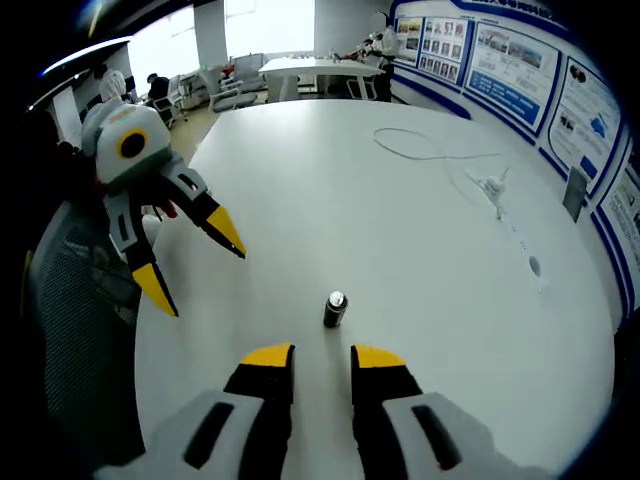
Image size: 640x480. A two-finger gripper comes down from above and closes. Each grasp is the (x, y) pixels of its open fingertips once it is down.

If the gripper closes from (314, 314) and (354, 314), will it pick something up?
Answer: Yes

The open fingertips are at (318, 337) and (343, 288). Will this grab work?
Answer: Yes

